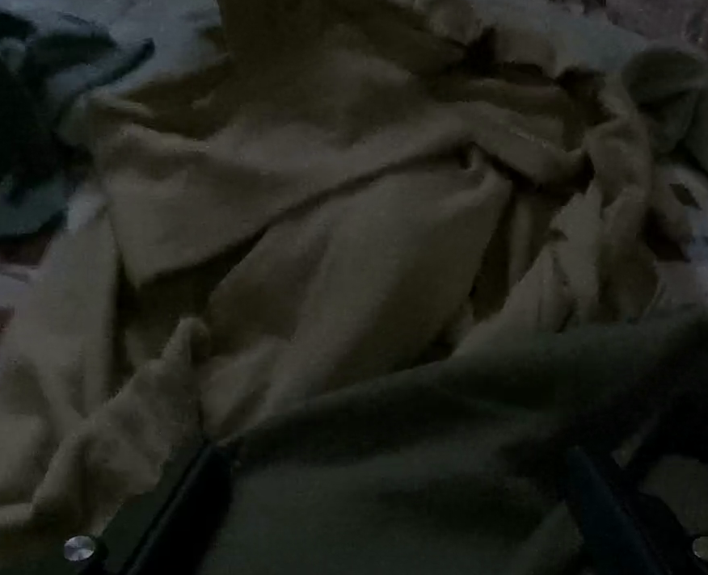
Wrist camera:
Pixel column 86, row 357 has a depth from the camera of 13.5 centimeters.
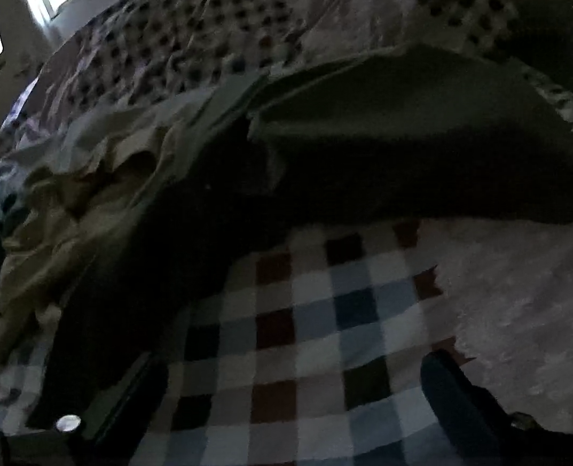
Pixel column 515, row 353 has a depth from the camera of 11.9 centimeters.
